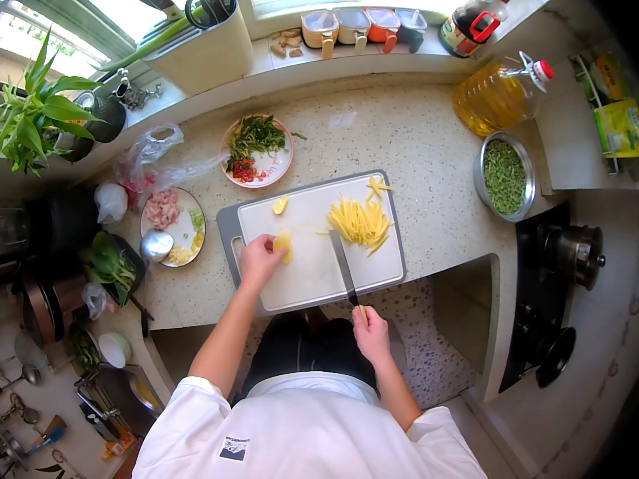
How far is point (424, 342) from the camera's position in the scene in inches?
59.70

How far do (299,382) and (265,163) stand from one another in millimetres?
540

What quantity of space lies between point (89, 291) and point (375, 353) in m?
0.78

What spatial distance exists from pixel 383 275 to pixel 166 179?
58.5cm

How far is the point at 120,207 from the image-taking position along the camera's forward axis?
481 millimetres

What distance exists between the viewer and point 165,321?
0.61 meters

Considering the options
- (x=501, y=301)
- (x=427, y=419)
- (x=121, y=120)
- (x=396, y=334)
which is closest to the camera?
(x=427, y=419)

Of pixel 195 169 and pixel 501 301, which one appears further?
pixel 501 301

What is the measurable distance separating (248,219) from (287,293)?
206mm

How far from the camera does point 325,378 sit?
21.68 inches

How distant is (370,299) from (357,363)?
2.651 ft

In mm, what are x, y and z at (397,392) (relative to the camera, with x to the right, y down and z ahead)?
(164, 305, 407)

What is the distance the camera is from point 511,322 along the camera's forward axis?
68.5cm

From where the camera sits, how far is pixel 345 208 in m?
0.58

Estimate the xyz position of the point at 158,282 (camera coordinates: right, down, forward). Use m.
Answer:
(-0.459, 0.129, 0.594)

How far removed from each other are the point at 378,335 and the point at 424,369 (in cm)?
143.6

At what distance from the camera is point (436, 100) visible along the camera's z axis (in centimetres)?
57.4

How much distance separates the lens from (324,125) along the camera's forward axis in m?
0.57

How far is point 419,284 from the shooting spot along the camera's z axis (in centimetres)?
143.6

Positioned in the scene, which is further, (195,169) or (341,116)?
(341,116)

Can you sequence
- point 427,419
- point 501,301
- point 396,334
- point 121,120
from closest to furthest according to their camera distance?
point 427,419, point 121,120, point 501,301, point 396,334

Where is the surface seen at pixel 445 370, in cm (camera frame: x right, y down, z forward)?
(100.8, 101.5, 154.9)

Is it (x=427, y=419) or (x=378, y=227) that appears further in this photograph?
(x=378, y=227)
